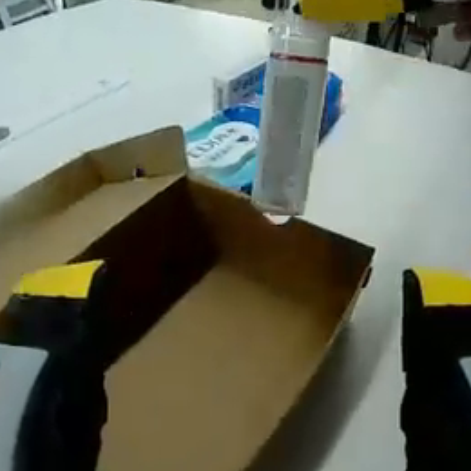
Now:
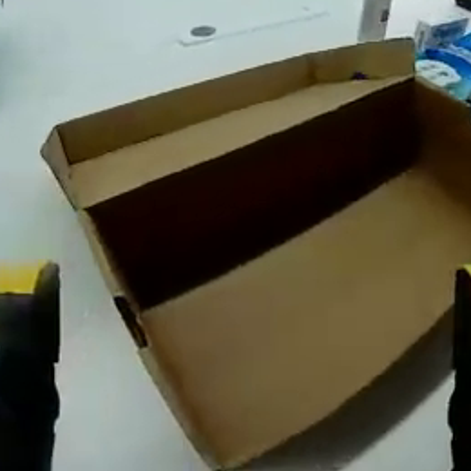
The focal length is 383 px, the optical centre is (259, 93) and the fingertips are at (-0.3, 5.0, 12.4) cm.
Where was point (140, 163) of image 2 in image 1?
out of view
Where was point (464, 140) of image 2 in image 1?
[262, 236]
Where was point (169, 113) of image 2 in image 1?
out of view
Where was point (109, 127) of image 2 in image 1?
out of view
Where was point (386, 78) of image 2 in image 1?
[163, 177]
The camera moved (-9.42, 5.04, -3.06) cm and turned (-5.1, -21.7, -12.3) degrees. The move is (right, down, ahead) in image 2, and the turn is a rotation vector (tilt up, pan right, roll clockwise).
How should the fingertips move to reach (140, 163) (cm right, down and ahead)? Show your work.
Same point in image 1: out of view, so can't triangulate
Estimated depth ≈ 26.1 cm
Right of the camera ≈ -8.5 cm
Down from the camera ≈ 5.0 cm
From the fingertips = (right, down, depth) − fingertips = (-8.5, 5.0, 26.1) − (-0.3, 5.0, 12.4) = (-8.2, 0.0, 13.7) cm
Between the fingers? no
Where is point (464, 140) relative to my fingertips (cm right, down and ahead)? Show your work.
Same point in image 1: (262, 236)
Lens distortion: too large to triangulate
Estimated depth ≈ 29.2 cm
Right of the camera ≈ 17.6 cm
Down from the camera ≈ 4.0 cm
From the fingertips = (right, down, depth) − fingertips = (17.6, 4.0, 29.2) − (-0.3, 5.0, 12.4) = (17.9, -1.0, 16.8) cm
Between the fingers? no
